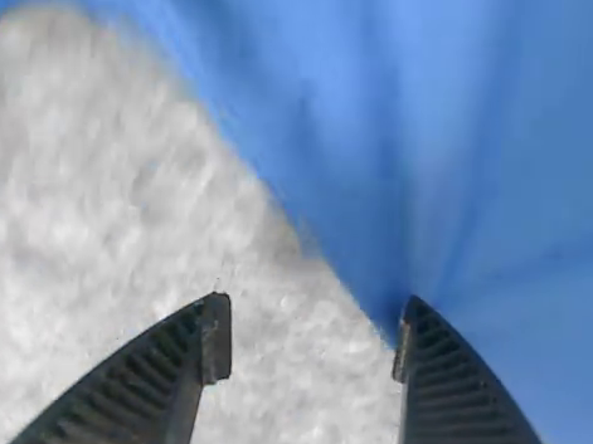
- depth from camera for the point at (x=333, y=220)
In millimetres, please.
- 132 mm from the camera.
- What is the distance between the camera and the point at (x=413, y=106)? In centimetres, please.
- It's about 12.3 cm away.
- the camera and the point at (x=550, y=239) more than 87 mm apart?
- yes
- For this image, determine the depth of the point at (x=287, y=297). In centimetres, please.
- The camera is 14.7 cm from the point at (x=287, y=297).
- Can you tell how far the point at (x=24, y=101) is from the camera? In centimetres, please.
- It's roughly 12.0 cm from the lens.
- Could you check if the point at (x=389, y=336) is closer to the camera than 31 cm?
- yes
